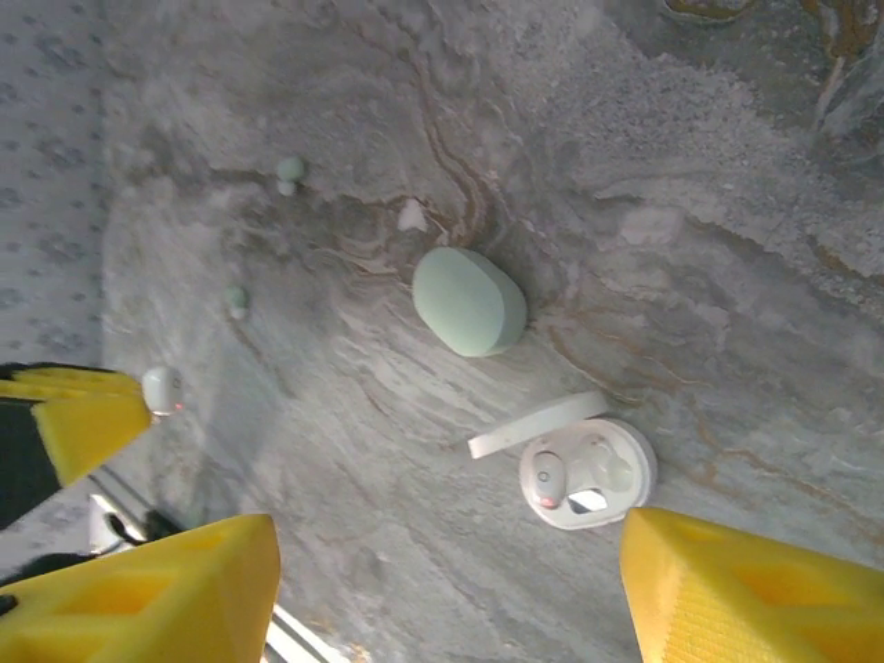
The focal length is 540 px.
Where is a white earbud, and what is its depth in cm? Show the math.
Position in the image: (160, 383)
Edges: (159, 366), (165, 414)
Apparent size = √((165 - 159)² + (414 - 366)²) = 48 px
Actual size ≈ 2.1 cm
Distance from the camera = focal length × actual size / apparent size = 540 × 2.1 / 48 = 23.6 cm
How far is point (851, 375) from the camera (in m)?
0.172
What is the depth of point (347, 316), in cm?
34.2
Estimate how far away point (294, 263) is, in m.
0.379
